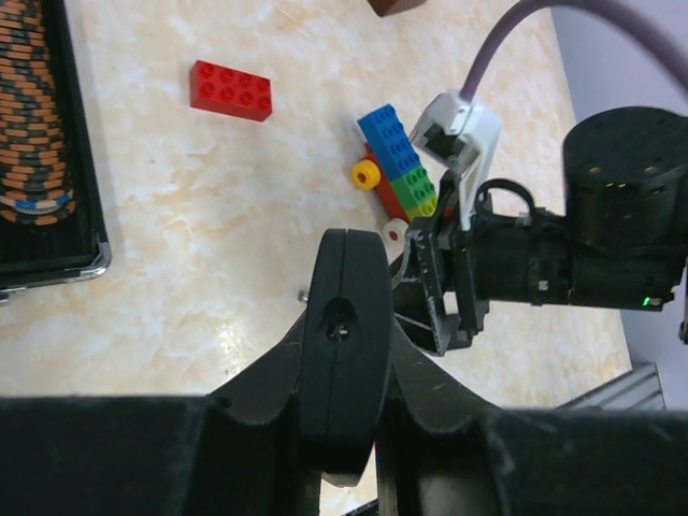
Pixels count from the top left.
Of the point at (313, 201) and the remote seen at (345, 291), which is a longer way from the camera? The point at (313, 201) is farther.
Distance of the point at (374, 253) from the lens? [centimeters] The camera is 7.9 centimeters from the point at (374, 253).
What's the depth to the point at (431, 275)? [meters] I'd estimate 0.293 meters.
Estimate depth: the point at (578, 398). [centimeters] About 61.9 centimeters.
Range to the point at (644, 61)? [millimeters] That's 733 millimeters.
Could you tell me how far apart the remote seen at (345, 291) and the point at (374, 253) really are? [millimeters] Estimated: 10 millimeters.
